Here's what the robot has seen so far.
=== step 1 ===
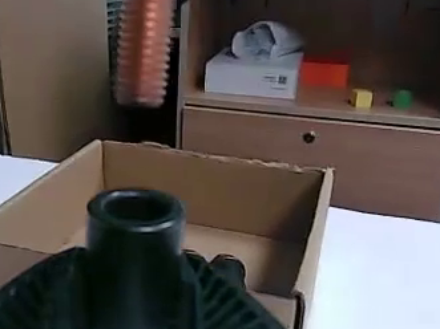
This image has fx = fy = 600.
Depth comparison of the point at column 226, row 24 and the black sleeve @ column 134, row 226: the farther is the point at column 226, row 24.
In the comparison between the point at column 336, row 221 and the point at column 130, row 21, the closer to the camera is the point at column 130, row 21.
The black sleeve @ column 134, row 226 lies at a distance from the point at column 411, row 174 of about 1.09 m.
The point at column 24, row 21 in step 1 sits 1.17 m from the camera.
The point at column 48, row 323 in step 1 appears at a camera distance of 0.11 m.
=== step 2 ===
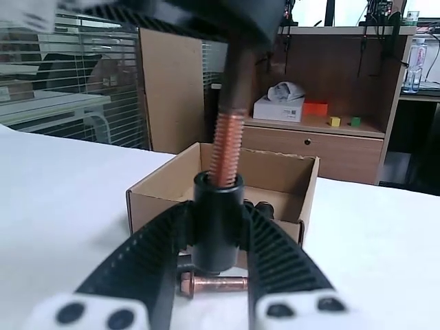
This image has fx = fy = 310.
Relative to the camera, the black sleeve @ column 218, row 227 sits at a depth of 0.12 m.
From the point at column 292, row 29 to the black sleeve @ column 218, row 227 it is 1.06 m.
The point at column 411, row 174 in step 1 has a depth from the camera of 1.15 m.
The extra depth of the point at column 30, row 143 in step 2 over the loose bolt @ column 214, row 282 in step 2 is 0.33 m.
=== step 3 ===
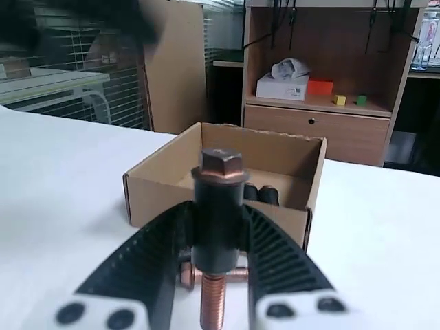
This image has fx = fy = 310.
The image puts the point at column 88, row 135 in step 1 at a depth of 1.48 m.
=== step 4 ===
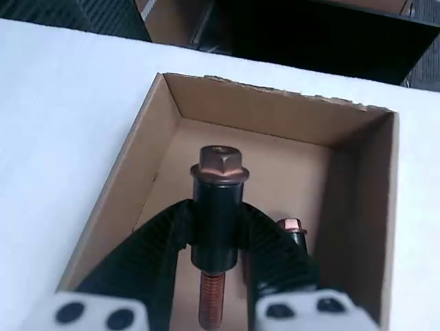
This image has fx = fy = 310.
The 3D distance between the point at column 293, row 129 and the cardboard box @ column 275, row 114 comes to 0.02 m.
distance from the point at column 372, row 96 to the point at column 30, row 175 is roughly 0.29 m
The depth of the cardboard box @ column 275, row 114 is 0.22 m.
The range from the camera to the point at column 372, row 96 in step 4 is 0.26 m.
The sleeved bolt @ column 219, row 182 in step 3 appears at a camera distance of 0.12 m.
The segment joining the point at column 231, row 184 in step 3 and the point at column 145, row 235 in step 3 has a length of 0.04 m.
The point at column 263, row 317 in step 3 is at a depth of 0.07 m.
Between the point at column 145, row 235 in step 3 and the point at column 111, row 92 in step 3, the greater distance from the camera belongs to the point at column 111, row 92 in step 3.
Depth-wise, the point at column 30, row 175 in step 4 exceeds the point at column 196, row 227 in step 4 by 0.12 m.
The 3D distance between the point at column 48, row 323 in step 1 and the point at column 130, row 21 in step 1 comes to 0.06 m.
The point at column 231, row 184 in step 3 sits 0.12 m from the camera.
